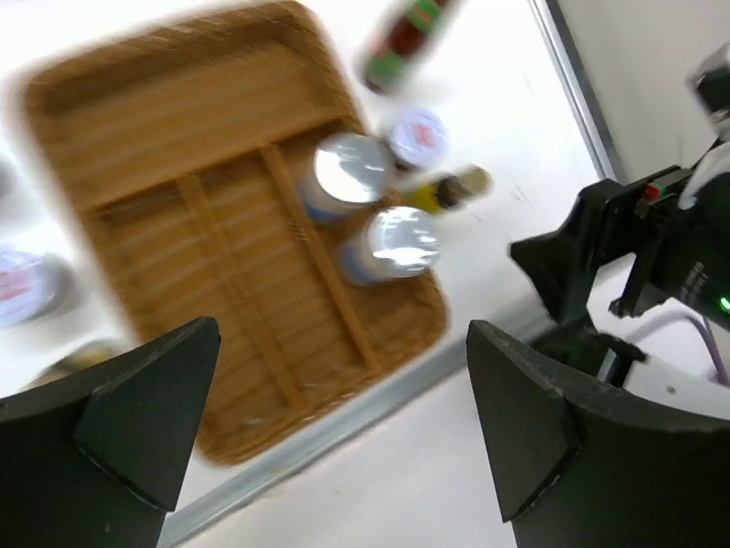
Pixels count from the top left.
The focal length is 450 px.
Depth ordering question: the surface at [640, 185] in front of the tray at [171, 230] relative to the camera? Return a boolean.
True

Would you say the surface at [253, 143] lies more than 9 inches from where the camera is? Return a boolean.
True

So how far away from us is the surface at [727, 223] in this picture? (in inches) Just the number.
8.7

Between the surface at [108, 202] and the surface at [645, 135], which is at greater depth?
surface at [645, 135]

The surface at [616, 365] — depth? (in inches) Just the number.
17.9

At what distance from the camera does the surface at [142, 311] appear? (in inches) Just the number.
17.2

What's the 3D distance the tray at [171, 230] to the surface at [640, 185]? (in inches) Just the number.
16.0

